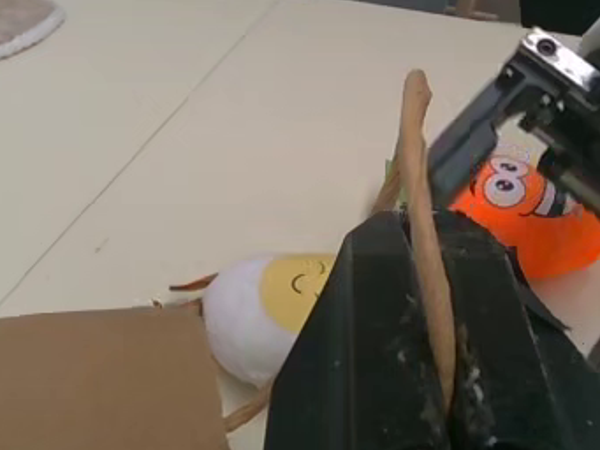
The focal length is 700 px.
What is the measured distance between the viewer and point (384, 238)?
0.08 m

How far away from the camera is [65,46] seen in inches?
21.68

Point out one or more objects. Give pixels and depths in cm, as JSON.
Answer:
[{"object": "orange carrot toy", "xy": [532, 227], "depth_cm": 34.6}, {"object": "egg toy", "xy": [268, 303], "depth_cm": 28.0}]

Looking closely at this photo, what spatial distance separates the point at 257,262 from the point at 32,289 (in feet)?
0.41

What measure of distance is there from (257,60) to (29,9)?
0.20 m

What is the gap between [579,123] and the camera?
7.18 inches

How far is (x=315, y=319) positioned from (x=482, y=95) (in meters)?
0.13

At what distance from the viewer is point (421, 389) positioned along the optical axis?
6.0 centimetres

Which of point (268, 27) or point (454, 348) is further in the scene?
point (268, 27)

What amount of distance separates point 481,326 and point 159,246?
32.3 centimetres

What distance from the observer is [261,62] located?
550 millimetres

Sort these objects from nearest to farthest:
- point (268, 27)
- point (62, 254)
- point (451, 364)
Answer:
1. point (451, 364)
2. point (62, 254)
3. point (268, 27)

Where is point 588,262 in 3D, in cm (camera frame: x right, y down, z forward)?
(15.5, 2.0, 36.3)

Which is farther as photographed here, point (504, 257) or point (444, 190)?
point (444, 190)

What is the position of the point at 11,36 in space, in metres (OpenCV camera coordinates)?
(-0.223, -0.148, 0.548)

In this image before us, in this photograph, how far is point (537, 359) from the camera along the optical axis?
61 mm

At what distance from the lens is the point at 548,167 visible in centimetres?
20.4

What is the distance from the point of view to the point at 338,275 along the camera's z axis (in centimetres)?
7.3
